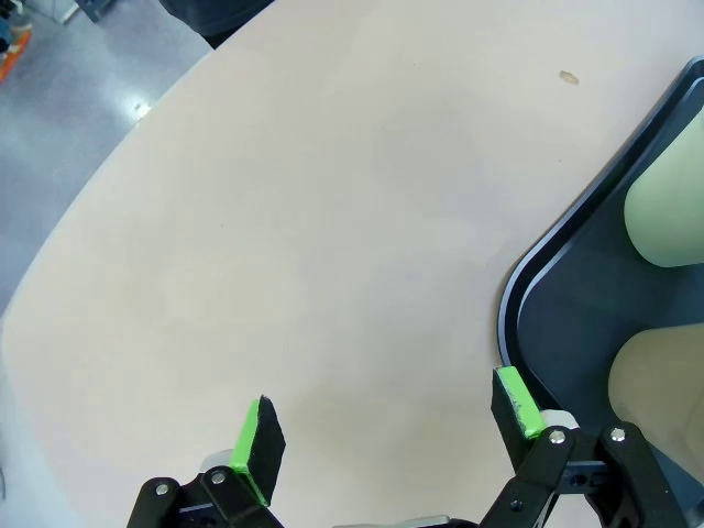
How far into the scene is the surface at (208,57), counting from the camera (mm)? 304 mm, roughly.
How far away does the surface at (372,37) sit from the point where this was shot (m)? 0.275 m from the camera.
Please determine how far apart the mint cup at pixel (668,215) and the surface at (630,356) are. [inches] ~3.4 in
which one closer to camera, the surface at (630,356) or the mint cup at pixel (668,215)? I'd say the mint cup at pixel (668,215).
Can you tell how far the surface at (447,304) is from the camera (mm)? Around 244 mm.
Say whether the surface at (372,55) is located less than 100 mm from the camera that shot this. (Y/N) N
